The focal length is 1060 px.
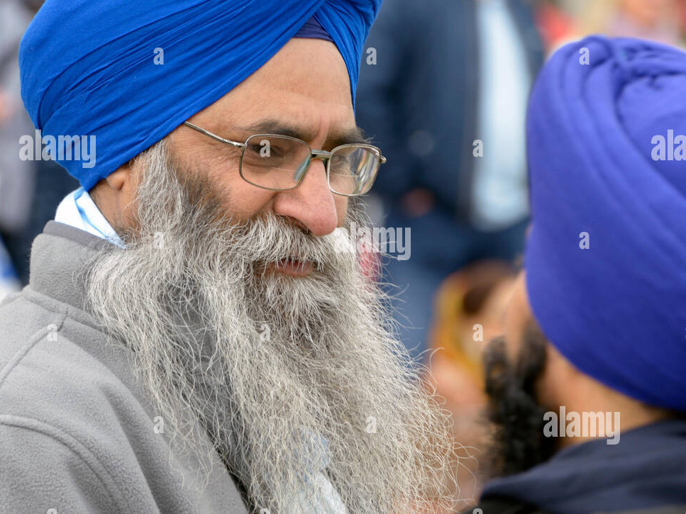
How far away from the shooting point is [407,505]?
2.43 meters

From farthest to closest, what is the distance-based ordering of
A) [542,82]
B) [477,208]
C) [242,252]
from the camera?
[477,208] > [242,252] > [542,82]

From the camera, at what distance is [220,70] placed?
2155 millimetres

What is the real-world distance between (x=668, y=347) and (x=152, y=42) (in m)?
1.17

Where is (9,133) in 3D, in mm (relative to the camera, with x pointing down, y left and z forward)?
(-536, 1449, 4673)

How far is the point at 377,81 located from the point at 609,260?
3.54 metres

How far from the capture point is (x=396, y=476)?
236 centimetres

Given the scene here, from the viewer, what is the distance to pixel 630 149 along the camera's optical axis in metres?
1.62

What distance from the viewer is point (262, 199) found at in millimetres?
2276

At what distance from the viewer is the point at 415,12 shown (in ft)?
17.1

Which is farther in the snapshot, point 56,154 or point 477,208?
point 477,208

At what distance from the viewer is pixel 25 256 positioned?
4.58 meters

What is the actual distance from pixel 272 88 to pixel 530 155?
2.03ft

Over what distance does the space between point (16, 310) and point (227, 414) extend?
0.44 meters

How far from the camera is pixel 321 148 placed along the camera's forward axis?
7.63ft

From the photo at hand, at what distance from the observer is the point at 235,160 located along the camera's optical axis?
2.22 metres

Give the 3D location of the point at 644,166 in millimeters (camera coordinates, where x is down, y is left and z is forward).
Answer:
(-138, -456, 1599)

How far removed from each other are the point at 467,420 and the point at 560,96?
3011 mm

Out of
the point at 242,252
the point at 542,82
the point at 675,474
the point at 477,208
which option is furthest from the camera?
the point at 477,208

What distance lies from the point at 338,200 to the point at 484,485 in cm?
87

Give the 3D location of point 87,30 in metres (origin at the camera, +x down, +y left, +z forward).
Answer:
(-0.45, 0.50, 2.12)

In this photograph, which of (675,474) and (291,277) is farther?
(291,277)

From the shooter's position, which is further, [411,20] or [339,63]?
[411,20]
